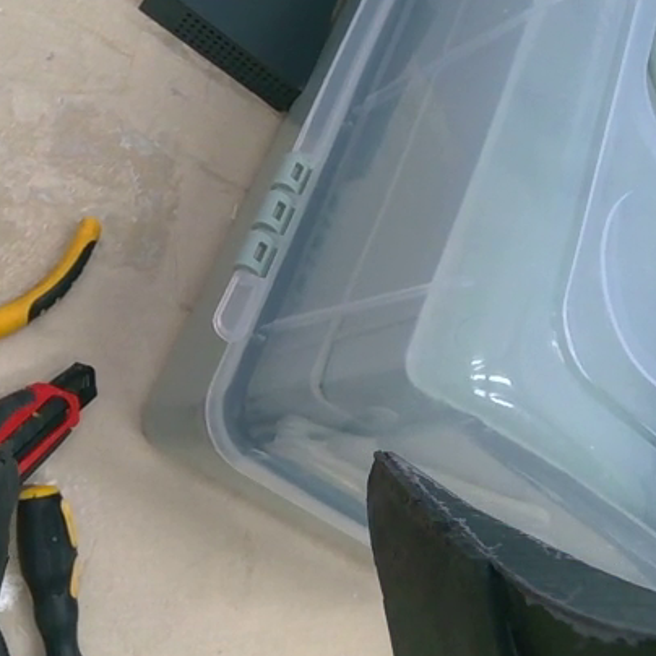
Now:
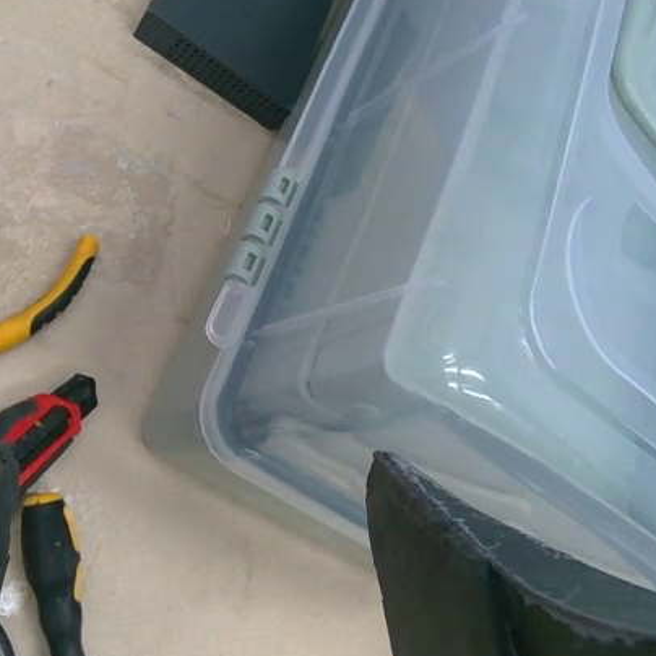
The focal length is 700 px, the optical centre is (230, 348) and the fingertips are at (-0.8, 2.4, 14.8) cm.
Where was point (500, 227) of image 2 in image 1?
[531, 224]
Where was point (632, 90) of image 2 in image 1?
out of view
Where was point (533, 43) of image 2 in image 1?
[567, 27]
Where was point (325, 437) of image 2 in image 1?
[339, 440]
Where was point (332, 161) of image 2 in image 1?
[347, 147]
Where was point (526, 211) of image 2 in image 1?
[559, 209]
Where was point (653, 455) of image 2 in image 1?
out of view
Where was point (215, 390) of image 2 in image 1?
[222, 386]
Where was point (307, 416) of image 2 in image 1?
[319, 416]
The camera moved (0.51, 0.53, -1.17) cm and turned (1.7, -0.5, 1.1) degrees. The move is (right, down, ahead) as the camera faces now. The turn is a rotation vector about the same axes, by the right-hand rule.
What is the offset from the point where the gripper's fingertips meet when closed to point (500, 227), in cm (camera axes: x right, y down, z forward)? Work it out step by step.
Match in image 1: (531, 224)
Lens distortion: small
Without the rotation = (531, 224) rotated by (-1.7, 0.5, -1.1) degrees = (535, 239)
Parallax in x = 535 - 500 = 35 px
Pixels from centre = 535 - 230 = 305 px
Depth = (focal length × move right - pixels from centre × move ahead) / parallax = (700 × 0.51 - 305 × (-1.17)) / 35 = (357 - (-356.85)) / 35 = 713.85 / 35 = 20.4 cm
Right of the camera = (x - centre x) × depth / focal length = (500 - 230) × 20.4 / 700 = 7.9 cm
Down from the camera = (y - centre y) × depth / focal length = (227 - 348) × 20.4 / 700 = -3.5 cm
From the fingertips = (right, down, depth) - fingertips = (7.9, -3.5, 20.4) - (-0.8, 2.4, 14.8) = (8.7, -5.9, 5.6) cm
Between the fingers? no
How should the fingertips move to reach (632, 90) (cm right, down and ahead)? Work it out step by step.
Match in image 1: out of view, so can't triangulate
Depth ≈ 24.5 cm
Right of the camera ≈ 14.3 cm
Down from the camera ≈ -9.2 cm
From the fingertips = (right, down, depth) - fingertips = (14.3, -9.2, 24.5) - (-0.8, 2.4, 14.8) = (15.1, -11.6, 9.7) cm
Between the fingers? no
